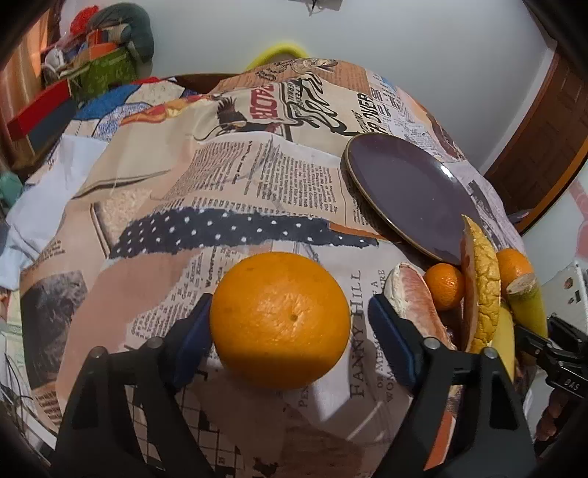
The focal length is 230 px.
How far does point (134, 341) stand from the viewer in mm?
93

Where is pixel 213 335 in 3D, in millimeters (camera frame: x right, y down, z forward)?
(-33, 41, 83)

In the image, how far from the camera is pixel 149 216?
146mm

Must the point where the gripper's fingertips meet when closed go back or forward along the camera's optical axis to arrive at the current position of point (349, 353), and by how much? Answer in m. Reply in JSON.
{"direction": "back", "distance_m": 0.018}

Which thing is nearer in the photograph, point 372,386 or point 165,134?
point 372,386

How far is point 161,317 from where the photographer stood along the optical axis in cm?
10.5

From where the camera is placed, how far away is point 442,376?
50 millimetres

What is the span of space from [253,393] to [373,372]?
6.7 cm

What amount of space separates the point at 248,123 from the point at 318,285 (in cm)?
20.3

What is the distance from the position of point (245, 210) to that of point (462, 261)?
16.9cm

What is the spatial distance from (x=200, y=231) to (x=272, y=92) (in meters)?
0.260

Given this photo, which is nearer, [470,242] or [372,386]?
[372,386]

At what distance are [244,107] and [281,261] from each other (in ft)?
0.808

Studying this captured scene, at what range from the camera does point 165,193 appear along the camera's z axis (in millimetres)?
170

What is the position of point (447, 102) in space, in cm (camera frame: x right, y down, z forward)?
(117.5, -104.5, 121.4)

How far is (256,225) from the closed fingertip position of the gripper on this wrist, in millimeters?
51

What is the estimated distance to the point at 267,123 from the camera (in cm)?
22.1

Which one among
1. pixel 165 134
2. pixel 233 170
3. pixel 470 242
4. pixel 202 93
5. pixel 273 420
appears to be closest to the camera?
pixel 273 420

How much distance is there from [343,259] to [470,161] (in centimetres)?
244.7

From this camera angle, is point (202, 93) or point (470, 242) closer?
point (470, 242)

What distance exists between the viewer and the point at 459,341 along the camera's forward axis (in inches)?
4.63

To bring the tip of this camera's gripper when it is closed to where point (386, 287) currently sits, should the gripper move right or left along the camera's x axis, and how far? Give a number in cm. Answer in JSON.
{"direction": "right", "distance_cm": 6.0}

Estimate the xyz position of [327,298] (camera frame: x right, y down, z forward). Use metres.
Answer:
(0.013, 0.024, 0.087)

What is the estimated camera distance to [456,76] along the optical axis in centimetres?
101.1

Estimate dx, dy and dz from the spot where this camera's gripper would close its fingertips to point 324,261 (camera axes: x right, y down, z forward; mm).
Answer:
(19, -19, 11)

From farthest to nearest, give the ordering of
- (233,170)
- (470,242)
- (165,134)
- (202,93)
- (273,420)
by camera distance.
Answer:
(202,93), (165,134), (233,170), (470,242), (273,420)

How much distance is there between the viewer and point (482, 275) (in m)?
0.106
